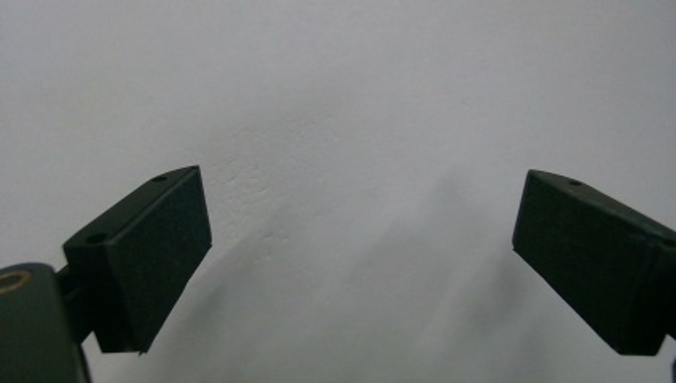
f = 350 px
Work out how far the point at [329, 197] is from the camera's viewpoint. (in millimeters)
129 millimeters.
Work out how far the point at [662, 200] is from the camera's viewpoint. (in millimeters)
130 millimeters.
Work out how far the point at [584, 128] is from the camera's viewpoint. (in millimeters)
143 millimeters.
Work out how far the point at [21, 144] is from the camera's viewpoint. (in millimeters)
138 millimeters.
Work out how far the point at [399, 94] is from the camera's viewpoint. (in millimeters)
150 millimeters.
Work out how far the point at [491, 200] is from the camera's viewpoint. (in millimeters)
129 millimeters.
